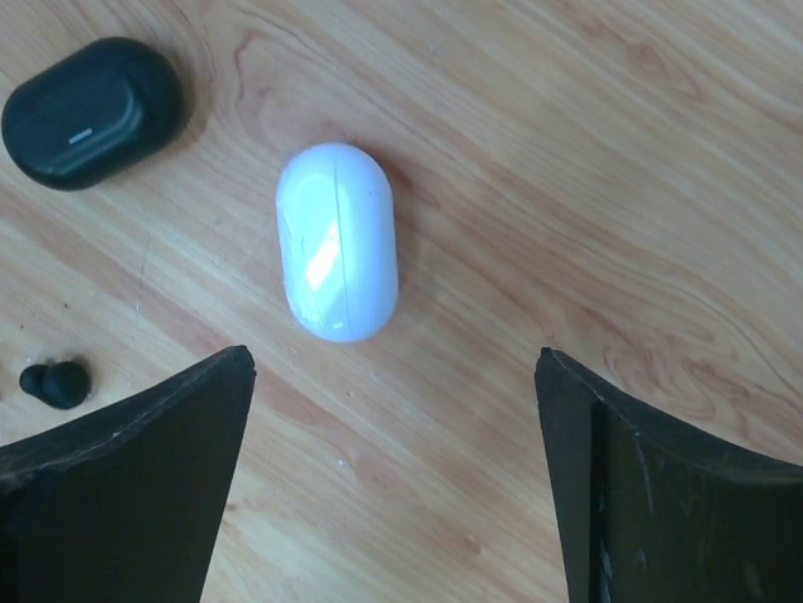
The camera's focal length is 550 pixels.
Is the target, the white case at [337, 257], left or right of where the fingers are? Left.
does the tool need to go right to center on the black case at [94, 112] No.
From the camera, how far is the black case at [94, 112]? 7.0 inches.
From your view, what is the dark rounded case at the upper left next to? It is next to the white case, which is to its right.
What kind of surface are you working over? It is a light brown surface with a wood-grain pattern.
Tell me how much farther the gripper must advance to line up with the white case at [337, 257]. 1.6 inches.
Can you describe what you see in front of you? I see a glossy white rounded case, a black rounded case and a small black object on a wood-grain surface, with two dark gripper fingers at the bottom of the view.
